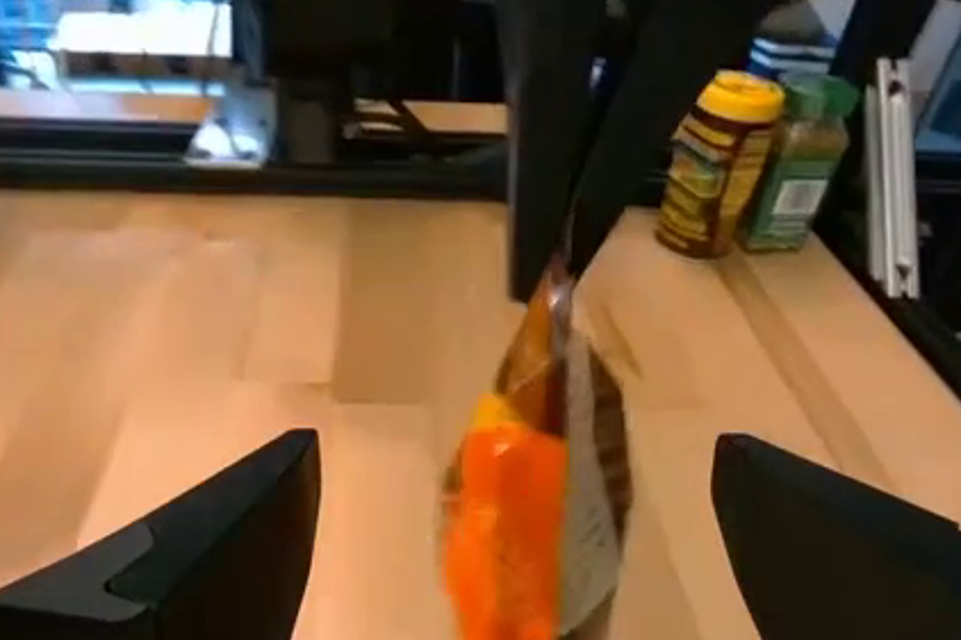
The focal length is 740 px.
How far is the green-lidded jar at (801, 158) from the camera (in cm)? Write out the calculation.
True size ≈ 10.7 cm
Endpoints: (777, 248), (823, 77)
Apparent size = sqrt((823 - 777)^2 + (248 - 77)^2) = 177 px
Depth = focal length * true size / apparent size = 740 * 10.7 / 177 = 44.7 cm
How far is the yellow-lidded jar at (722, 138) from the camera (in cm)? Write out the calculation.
True size ≈ 11.0 cm
Endpoints: (684, 254), (744, 74)
Apparent size = sqrt((744 - 684)^2 + (254 - 74)^2) = 190 px
Depth = focal length * true size / apparent size = 740 * 11.0 / 190 = 42.8 cm
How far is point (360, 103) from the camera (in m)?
0.589
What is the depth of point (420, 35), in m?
0.772
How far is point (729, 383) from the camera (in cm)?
37.9
